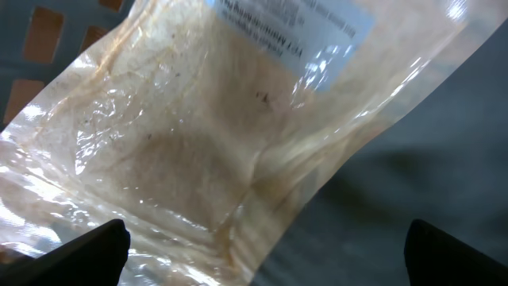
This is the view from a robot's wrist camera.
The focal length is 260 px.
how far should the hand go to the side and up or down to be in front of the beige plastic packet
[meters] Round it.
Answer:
The move is 0.03 m left and 0.02 m up.
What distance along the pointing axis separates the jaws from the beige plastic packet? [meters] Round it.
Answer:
Approx. 0.05 m.
